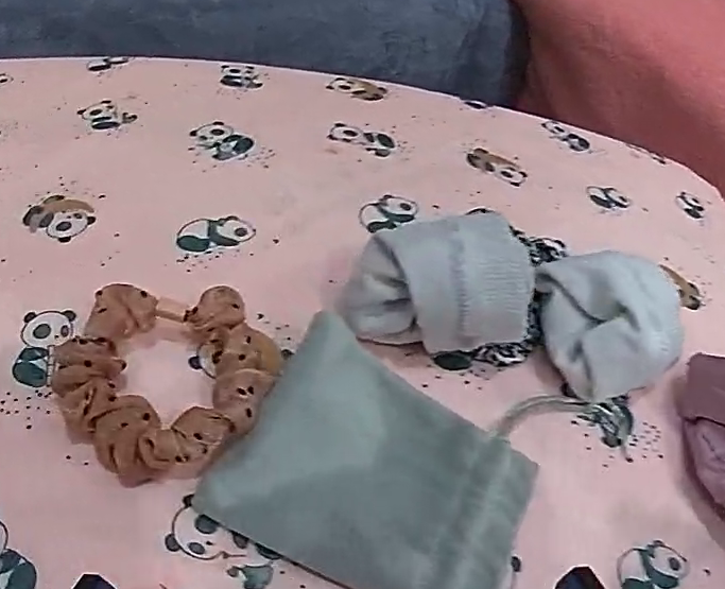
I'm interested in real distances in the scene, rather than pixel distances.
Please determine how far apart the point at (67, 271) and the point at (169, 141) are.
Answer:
10.0 centimeters.
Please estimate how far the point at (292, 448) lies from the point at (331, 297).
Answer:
8.0 centimeters.
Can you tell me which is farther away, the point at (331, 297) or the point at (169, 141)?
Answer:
The point at (169, 141).
